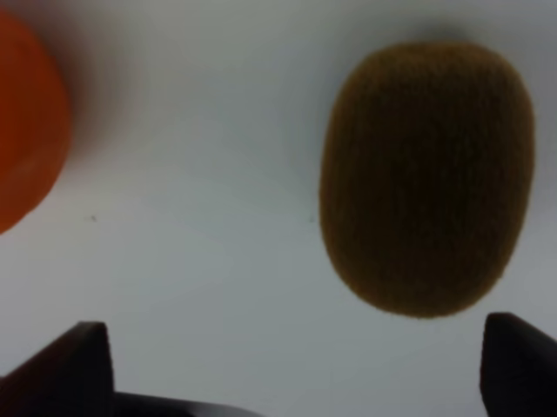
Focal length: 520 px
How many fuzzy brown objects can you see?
One
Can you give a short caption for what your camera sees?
Fruit on a white surface
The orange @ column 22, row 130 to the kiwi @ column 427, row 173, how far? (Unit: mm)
104 mm
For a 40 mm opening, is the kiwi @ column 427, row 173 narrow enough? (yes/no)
no
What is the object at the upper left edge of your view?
A round, orange-red object, probably a fruit
